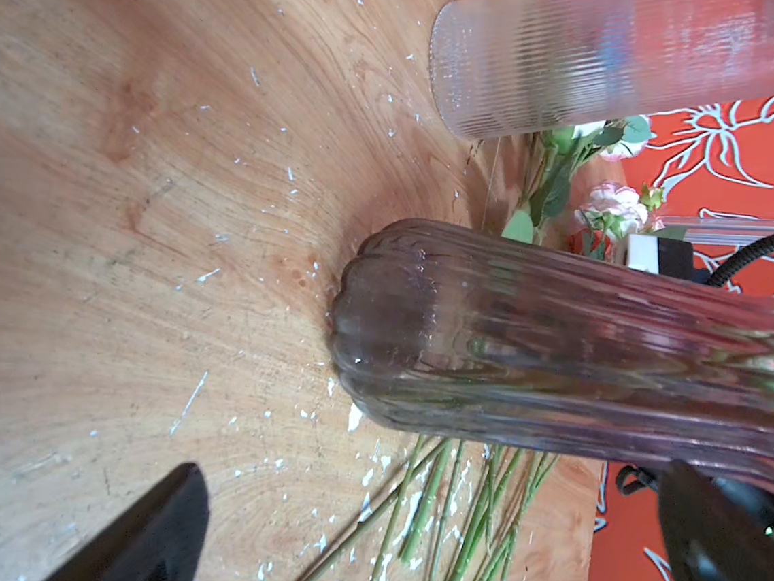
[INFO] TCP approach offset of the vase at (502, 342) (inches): 3.3
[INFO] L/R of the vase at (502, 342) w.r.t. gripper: right
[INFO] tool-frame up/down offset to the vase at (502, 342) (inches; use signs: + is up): -1.4
